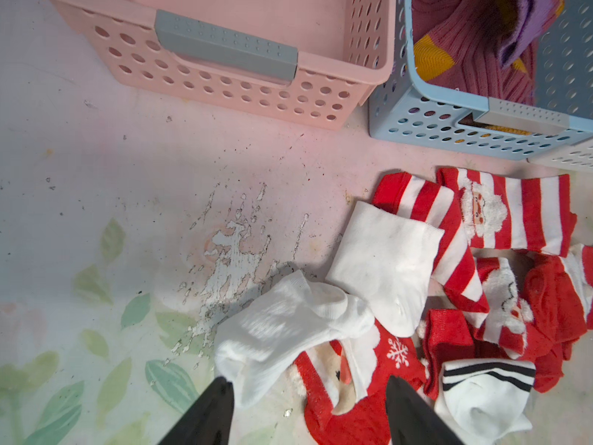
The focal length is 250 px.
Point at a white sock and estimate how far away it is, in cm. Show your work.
Location: (305, 314)
Edge pixels: (216, 374), (344, 292)
Apparent span = √((344 − 216)² + (374 − 292)²) = 152 px
Real span ≈ 10.6 cm
Distance from the camera = focal length × real span ÷ apparent span = 250 × 10.6 ÷ 152 = 17.4 cm
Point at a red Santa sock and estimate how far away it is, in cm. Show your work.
Location: (517, 214)
Edge pixels: (503, 248), (507, 177)
Apparent span = √((507 − 503)² + (248 − 177)²) = 71 px
Real span ≈ 7.4 cm
Distance from the camera = focal length × real span ÷ apparent span = 250 × 7.4 ÷ 71 = 26.1 cm
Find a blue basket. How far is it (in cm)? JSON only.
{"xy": [416, 112], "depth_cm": 20.4}
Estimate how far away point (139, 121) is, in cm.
20.7
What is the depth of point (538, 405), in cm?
26.7
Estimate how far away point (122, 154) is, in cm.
20.2
